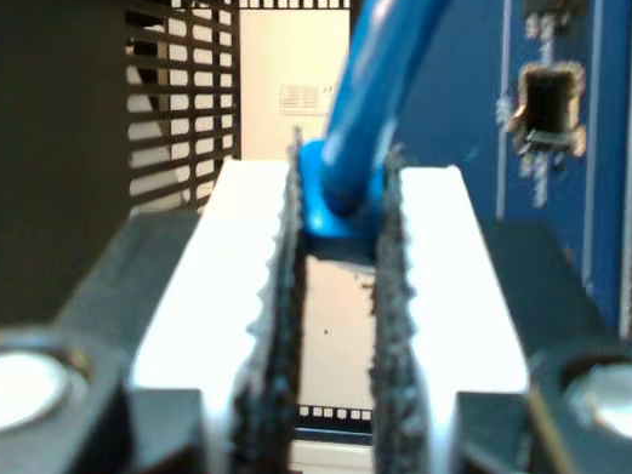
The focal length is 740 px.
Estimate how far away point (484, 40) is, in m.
0.135
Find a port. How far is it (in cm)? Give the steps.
Location: (545, 124)
Edges: (547, 66), (548, 151)
Span in the image = sqrt((548 - 547)^2 + (151 - 66)^2) = 85 px
Actual span ≈ 1.5 cm
Depth = focal length * actual span / span in the image = 740 * 1.5 / 85 = 13.1 cm
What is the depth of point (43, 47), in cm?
30.5
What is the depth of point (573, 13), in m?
0.132
